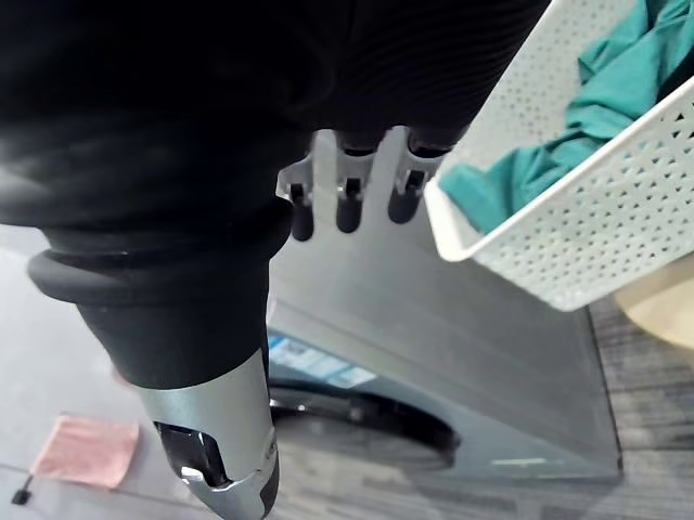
Compared with point (633, 174), is point (569, 59) closer to the camera? (Y/N)
=> N
Compared with point (86, 234), is point (519, 246) closer to the camera? (Y/N)
=> N
Compared with point (420, 135), is point (530, 169) closer to the camera? (Y/N)
=> N
What's the range from the camera to point (431, 62)? I need it in cm.
=> 6.2
Between point (519, 246) and point (530, 169), what's the distance? I need it in cm.
=> 16.3
Any idea how far point (569, 59) is from point (633, 174)? I need it in cm.
=> 23.4
What's the as-the-crow-flies distance from point (420, 135) to point (86, 234)? I need it in cm.
=> 8.0
